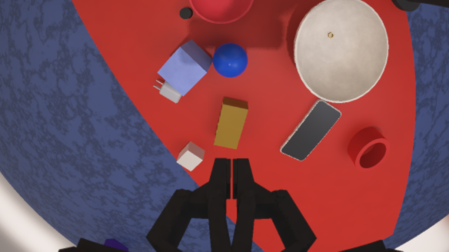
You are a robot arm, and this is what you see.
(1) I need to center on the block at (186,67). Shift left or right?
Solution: left
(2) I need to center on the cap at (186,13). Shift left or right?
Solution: left
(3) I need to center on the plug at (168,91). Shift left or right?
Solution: left
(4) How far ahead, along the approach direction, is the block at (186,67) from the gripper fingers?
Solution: 7.5 in ahead.
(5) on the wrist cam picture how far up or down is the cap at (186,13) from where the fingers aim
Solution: About 3.0 in up.
